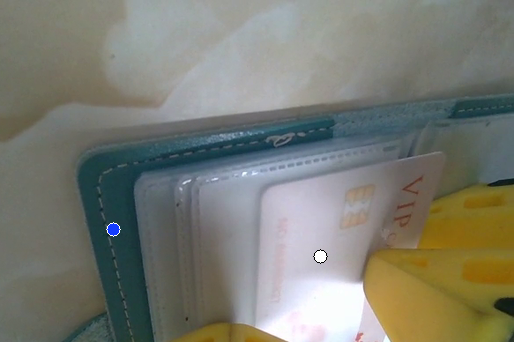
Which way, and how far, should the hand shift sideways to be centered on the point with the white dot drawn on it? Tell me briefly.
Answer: Best guess: 2.4 centimetres right.
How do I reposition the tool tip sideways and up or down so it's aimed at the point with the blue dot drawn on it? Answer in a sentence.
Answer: The offset is 2.3 centimetres left and 3.9 centimetres up.
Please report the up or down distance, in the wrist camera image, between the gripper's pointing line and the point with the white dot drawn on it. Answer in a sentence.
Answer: The point with the white dot drawn on it is 2.2 centimetres up.
